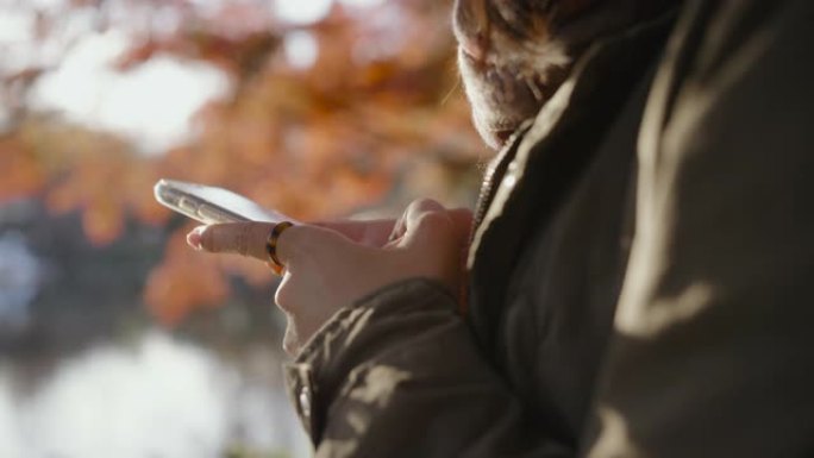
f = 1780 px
[request] What distance is the smartphone at (212,204) from the camera at?
a. 117 cm b. 61 cm
[reply] a
